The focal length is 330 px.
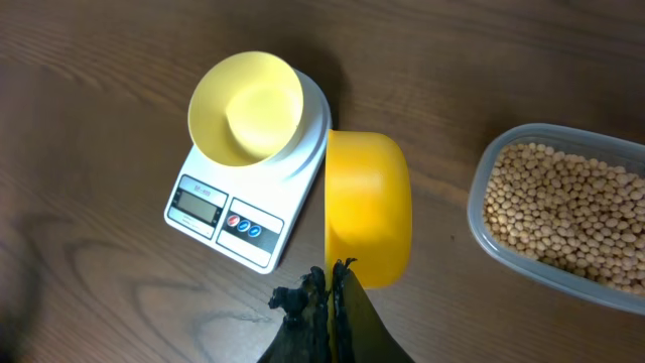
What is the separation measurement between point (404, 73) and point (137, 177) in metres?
0.359

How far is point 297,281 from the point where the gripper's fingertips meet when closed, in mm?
266

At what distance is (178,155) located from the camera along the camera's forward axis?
0.417 metres

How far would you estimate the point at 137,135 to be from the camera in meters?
0.440

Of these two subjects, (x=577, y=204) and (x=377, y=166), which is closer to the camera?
(x=377, y=166)

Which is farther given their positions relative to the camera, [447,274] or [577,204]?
[447,274]

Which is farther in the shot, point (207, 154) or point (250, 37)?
point (250, 37)

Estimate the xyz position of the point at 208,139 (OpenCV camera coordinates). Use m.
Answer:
(-0.113, -0.041, 0.332)

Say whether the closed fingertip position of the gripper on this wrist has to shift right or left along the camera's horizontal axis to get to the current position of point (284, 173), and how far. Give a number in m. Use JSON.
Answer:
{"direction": "left", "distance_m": 0.036}

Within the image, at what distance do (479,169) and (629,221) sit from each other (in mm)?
117

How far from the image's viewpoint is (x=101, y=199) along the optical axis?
0.430 metres

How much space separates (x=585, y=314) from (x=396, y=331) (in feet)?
0.541

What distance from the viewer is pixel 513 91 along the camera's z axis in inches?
13.42

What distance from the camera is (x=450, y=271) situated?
0.318 meters

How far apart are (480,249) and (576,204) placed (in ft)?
0.292

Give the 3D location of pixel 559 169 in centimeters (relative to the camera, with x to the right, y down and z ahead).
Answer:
(19.7, -0.8, 26.5)

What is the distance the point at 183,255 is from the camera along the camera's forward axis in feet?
1.265

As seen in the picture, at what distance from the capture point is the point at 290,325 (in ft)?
0.226

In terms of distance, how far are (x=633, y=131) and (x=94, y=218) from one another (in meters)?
0.613

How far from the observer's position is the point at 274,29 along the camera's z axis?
427 mm

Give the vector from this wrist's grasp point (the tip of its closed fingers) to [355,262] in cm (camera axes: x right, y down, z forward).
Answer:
(1.3, -0.6, 1.9)

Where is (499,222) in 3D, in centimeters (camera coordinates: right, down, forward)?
(14.7, 3.5, 26.6)

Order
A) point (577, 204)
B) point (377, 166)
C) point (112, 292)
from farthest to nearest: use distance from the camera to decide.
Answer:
point (112, 292) → point (577, 204) → point (377, 166)

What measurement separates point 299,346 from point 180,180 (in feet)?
1.183

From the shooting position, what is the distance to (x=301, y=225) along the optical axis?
0.361 meters

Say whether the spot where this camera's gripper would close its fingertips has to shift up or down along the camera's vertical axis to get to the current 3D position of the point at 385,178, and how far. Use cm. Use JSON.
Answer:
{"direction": "up", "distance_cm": 3.5}

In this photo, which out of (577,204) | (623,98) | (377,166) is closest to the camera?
(377,166)
